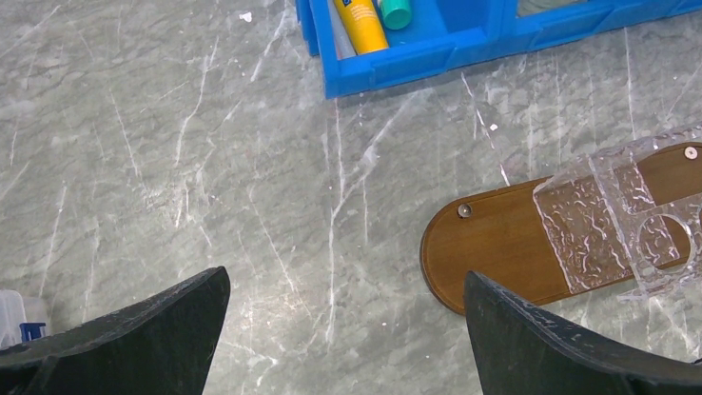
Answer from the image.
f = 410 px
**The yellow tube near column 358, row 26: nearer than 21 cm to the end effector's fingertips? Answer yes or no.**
no

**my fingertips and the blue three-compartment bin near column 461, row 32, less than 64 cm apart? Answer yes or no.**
yes

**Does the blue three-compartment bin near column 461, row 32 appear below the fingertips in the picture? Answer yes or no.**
no

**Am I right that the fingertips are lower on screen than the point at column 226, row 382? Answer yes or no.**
no

